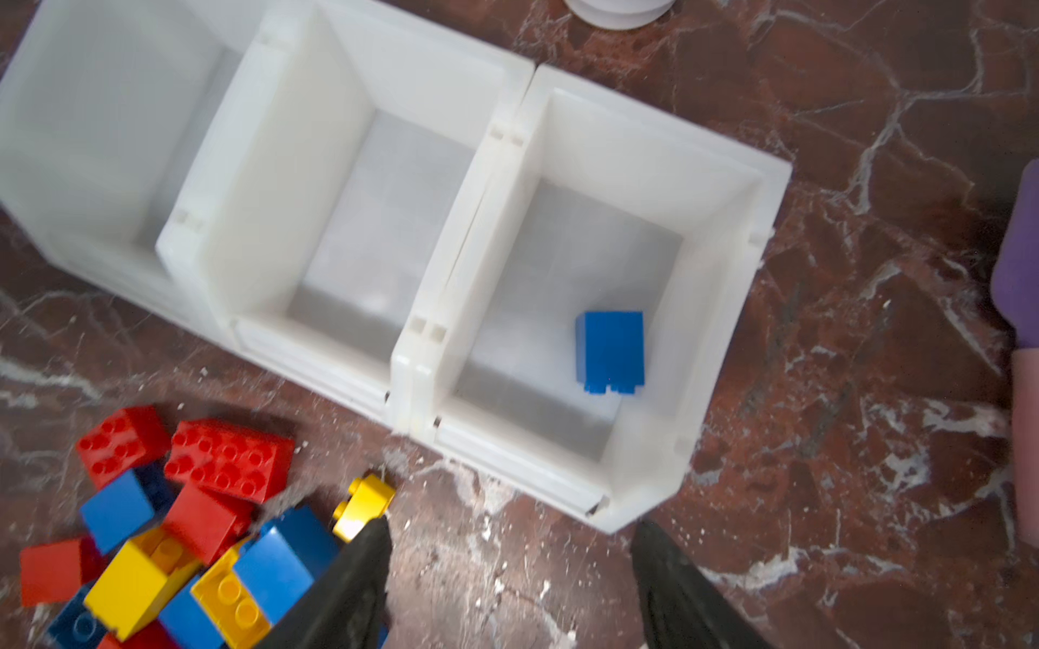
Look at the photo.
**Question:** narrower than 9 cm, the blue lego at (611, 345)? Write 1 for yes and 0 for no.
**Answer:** 1

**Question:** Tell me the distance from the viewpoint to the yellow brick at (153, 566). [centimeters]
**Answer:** about 20.6 cm

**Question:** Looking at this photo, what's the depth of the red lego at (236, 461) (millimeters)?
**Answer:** about 221 mm

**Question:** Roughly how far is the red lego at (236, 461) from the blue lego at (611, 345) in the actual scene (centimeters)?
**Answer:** about 23.1 cm

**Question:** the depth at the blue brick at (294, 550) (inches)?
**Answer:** about 8.0 in

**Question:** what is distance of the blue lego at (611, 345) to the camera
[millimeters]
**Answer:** about 199 mm

